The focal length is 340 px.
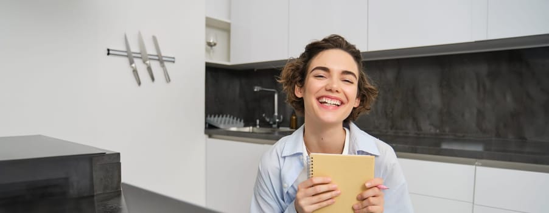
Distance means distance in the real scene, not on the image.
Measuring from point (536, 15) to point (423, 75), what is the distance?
69 cm

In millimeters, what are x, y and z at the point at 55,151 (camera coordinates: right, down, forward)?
(-481, 98, 739)

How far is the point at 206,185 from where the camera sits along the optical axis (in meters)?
2.47

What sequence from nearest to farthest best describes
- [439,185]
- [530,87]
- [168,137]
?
[439,185] < [530,87] < [168,137]

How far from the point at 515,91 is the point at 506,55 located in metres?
0.20

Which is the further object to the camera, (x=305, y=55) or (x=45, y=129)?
(x=45, y=129)

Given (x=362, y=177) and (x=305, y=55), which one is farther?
(x=305, y=55)

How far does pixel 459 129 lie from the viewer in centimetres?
197

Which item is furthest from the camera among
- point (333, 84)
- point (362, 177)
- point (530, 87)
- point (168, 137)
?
point (168, 137)

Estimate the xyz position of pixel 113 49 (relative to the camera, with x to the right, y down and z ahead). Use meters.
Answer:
(-0.92, -0.33, 1.94)

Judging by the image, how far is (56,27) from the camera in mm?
1731

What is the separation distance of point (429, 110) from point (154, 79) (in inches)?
67.8

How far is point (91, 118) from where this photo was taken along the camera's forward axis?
1.86 metres

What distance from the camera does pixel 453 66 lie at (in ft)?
6.50

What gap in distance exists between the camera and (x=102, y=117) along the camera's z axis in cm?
190

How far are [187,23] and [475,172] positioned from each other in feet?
6.18

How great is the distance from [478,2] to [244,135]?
1474mm

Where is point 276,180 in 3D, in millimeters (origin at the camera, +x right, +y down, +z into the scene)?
(5, 232, 1057)

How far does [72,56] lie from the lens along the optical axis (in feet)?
5.85

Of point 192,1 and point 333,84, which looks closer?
point 333,84

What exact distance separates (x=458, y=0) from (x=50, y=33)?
6.69 ft

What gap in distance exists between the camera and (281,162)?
3.49 ft

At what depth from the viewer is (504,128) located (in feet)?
6.06
